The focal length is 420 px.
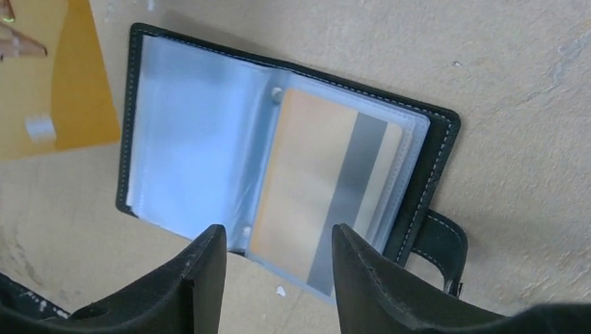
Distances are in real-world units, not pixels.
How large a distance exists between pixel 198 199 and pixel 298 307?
0.255 ft

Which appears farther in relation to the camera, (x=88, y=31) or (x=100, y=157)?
(x=100, y=157)

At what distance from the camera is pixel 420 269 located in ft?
0.607

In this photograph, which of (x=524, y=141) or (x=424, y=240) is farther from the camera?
(x=424, y=240)

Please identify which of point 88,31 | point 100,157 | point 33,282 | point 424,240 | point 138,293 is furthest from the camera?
point 33,282

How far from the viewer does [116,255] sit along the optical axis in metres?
0.274

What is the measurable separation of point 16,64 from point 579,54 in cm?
18.7

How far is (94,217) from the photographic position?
0.275 meters

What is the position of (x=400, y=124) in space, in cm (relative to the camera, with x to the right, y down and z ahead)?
(4.0, -1.6, 16.4)

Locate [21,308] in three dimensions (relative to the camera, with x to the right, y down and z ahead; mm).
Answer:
(-230, 118, 334)

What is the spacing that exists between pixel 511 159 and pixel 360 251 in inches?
3.31

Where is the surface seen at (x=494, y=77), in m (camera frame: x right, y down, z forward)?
(0.073, -0.033, 0.158)

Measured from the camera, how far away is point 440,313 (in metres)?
0.071

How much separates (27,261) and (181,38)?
0.247 m

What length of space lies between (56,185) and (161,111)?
0.134 metres

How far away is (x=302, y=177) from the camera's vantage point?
188 millimetres

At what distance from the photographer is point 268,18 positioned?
19.1 cm

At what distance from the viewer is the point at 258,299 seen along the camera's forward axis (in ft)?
0.753

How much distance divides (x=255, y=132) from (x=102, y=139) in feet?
0.215

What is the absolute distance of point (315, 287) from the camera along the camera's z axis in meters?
0.198

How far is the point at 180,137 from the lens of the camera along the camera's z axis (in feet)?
0.672

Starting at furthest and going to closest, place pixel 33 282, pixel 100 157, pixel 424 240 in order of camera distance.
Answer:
pixel 33 282 > pixel 100 157 > pixel 424 240

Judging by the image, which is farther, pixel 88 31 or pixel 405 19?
pixel 405 19
